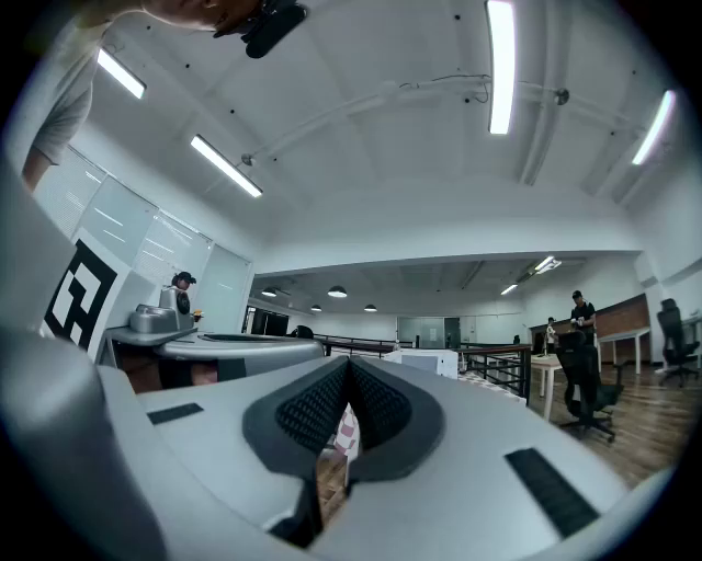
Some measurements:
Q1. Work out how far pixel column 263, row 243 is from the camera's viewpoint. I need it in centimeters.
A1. 360.5 centimeters.

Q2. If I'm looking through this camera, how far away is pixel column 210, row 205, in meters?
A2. 2.486 meters.

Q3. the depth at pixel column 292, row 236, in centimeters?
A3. 339.4 centimeters.

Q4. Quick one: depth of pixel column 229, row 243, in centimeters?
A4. 288.6 centimeters.

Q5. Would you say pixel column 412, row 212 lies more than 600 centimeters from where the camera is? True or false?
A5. False.

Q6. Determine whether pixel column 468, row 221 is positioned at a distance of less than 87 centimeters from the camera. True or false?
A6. False.

